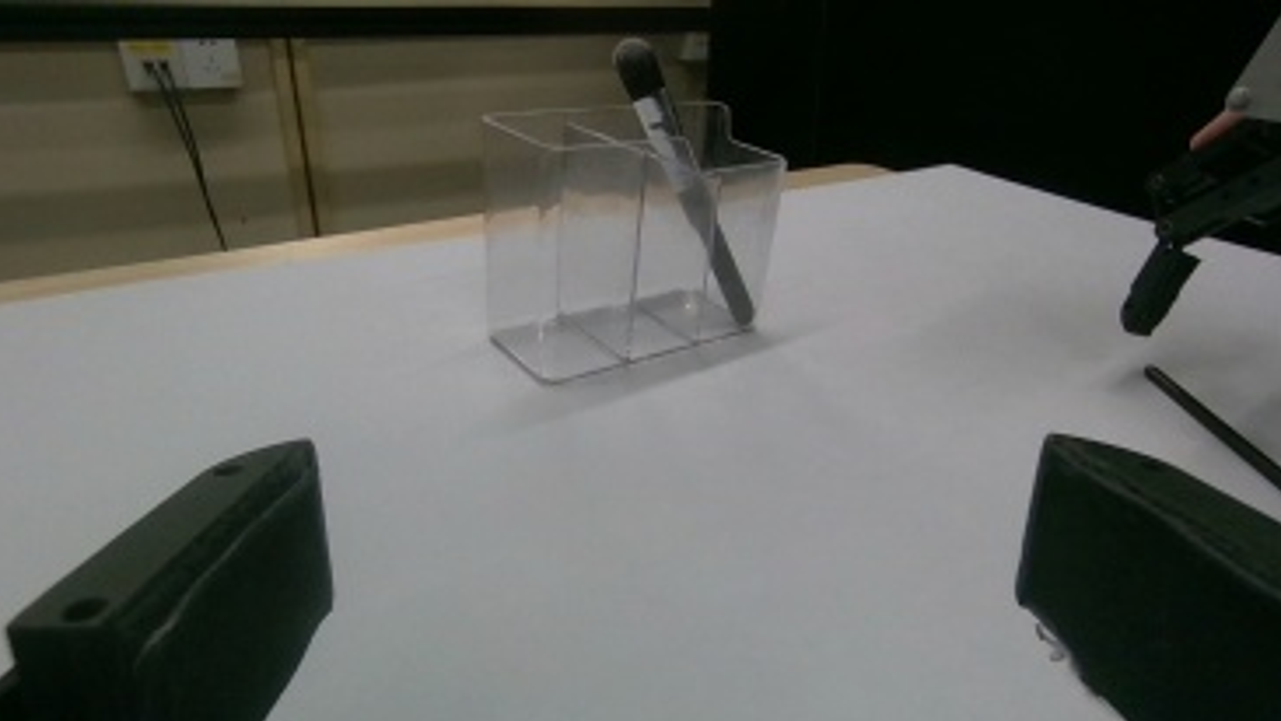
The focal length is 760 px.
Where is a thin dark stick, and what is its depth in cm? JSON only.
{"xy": [1251, 453], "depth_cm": 30.5}
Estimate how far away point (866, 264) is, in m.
0.476
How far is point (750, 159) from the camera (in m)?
0.356
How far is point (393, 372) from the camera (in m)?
0.330
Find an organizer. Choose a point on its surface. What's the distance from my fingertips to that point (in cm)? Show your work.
Where the fingertips would meet: pixel (664, 470), depth ≈ 11.4 cm
Organizer: pixel (628, 222), depth ≈ 30.7 cm
Ahead = object depth − fingertip depth = 30.7 − 11.4 = 19.3 cm
Right of the fingertips ≈ 0.2 cm
Down from the fingertips ≈ -8.7 cm
Distance = √(ahead² + right² + down²) = √(19.3² + 0.2² + (-8.7)²) = 21.2 cm
